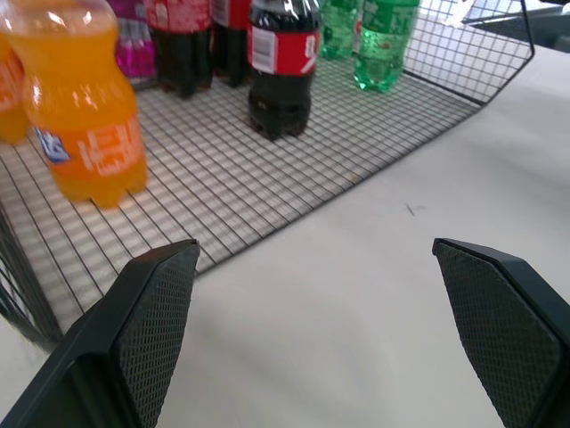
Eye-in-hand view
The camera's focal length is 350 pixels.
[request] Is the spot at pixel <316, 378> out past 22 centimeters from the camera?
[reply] No
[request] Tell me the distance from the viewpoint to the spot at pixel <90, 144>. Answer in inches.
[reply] 8.1 inches.
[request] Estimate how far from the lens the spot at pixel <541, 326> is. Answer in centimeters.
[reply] Somewhere near 6.1 centimeters.
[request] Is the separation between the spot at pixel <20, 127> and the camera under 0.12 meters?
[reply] No
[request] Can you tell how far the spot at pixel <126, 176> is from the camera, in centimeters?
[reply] That's 23.4 centimeters.
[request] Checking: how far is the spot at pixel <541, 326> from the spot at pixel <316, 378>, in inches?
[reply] 5.1 inches
